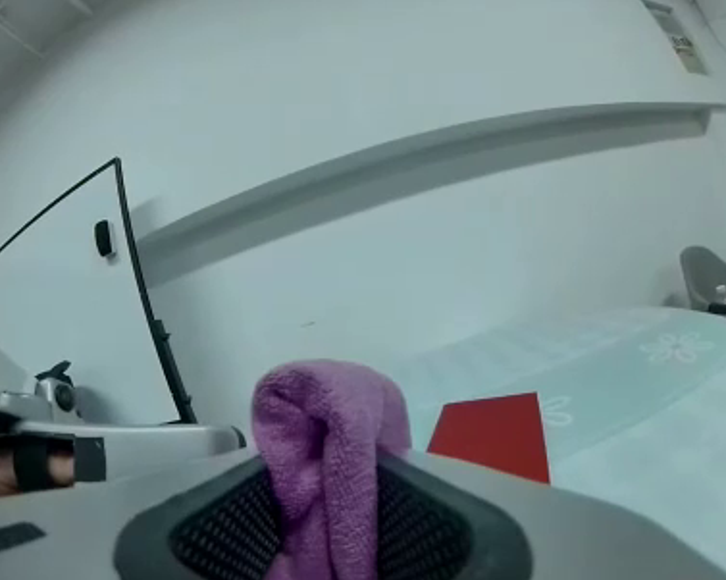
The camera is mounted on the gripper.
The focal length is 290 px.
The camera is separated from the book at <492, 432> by 387 millimetres.
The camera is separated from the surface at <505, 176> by 1048 millimetres.
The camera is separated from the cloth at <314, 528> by 78 millimetres.
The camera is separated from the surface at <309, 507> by 79 millimetres.
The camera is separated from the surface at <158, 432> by 102 millimetres.
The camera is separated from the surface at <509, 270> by 1049 millimetres.
